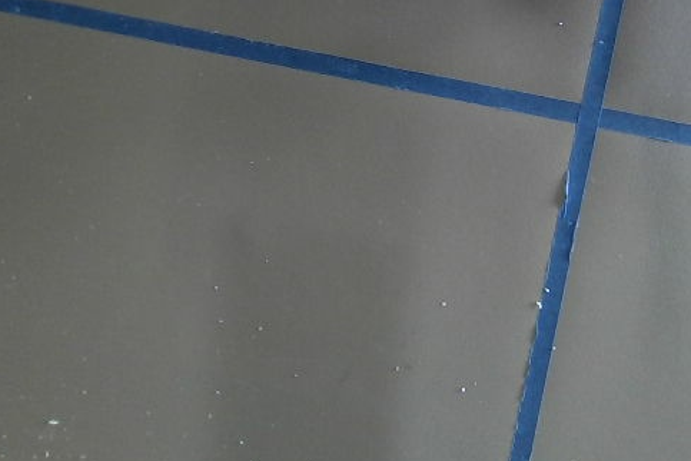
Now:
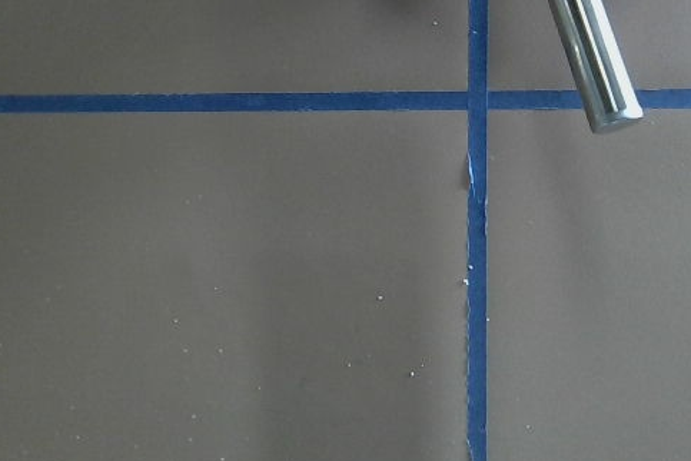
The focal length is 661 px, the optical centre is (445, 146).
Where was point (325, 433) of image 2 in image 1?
[358, 434]
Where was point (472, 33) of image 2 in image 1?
[598, 42]
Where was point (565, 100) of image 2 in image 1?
[682, 135]
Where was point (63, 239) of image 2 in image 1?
[105, 176]
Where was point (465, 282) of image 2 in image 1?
[538, 305]
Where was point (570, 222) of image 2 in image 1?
[660, 263]
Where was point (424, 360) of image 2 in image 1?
[478, 377]
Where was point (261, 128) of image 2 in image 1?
[348, 98]
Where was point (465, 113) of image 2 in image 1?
[573, 127]
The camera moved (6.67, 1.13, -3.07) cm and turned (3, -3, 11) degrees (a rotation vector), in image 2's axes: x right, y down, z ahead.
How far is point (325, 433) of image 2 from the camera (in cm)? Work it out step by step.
In image 1: (358, 434)
Lens distortion: small
Corrected for the turn = (358, 434) rotated by (-3, 3, -11) degrees = (452, 483)
Shift in x = 452 - 325 = 127 px
Pixels from centre = 452 - 445 = 7 px
Depth = (focal length * move right - pixels from centre * move ahead) / shift = (661 * 6.67 - 7 * (-3.07)) / 127 = (4408.87 - (-21.49)) / 127 = 4430.36 / 127 = 34.9 cm
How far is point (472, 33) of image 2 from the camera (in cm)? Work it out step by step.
In image 1: (598, 42)
Lens distortion: small
Corrected for the turn = (598, 42) rotated by (-3, 3, -11) degrees = (614, 45)
Shift in x = 614 - 472 = 142 px
Pixels from centre = 614 - 445 = 169 px
Depth = (focal length * move right - pixels from centre * move ahead) / shift = (661 * 6.67 - 169 * (-3.07)) / 142 = (4408.87 - (-518.83)) / 142 = 4927.7 / 142 = 34.7 cm
